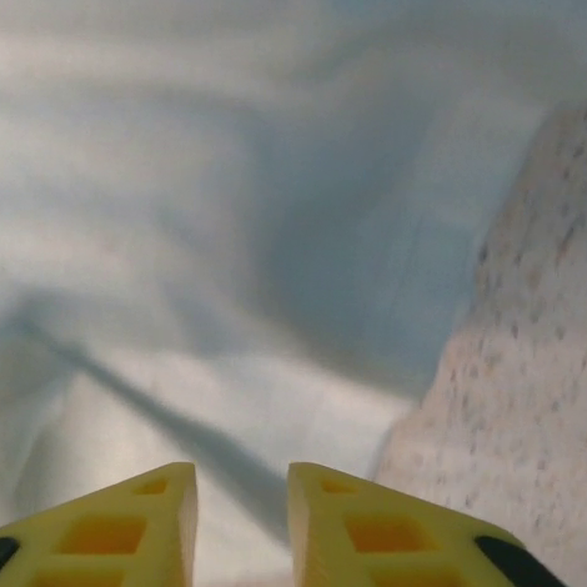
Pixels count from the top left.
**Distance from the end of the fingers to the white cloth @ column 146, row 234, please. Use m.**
0.059

